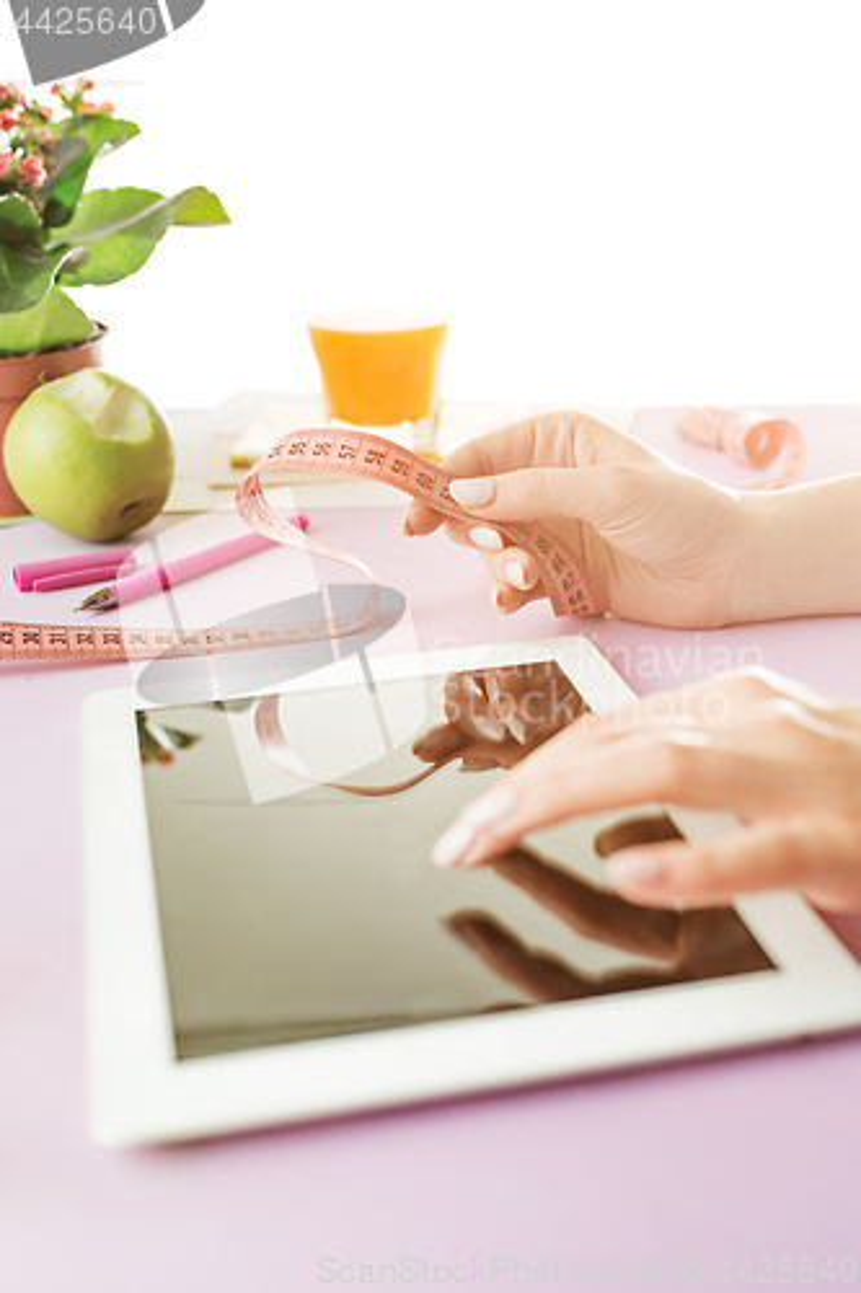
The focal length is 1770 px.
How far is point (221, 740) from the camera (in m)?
0.666
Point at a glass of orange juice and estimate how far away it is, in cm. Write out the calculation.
Position in the image: (381, 371)
Edge pixels: (340, 309), (435, 453)
Size in pixels = sqrt((435 - 340)**2 + (453 - 309)**2) = 173 px
Real size ~ 9.3 cm
Depth = focal length * real size / size in pixels = 1770 * 9.3 / 173 = 95.2 cm
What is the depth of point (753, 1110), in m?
0.531
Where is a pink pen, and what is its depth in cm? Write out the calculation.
Position in the image: (182, 570)
Edge pixels: (76, 609), (306, 521)
Size in pixels = sqrt((306 - 76)**2 + (609 - 521)**2) = 246 px
Real size ~ 11.3 cm
Depth = focal length * real size / size in pixels = 1770 * 11.3 / 246 = 81.3 cm
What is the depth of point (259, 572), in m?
0.830
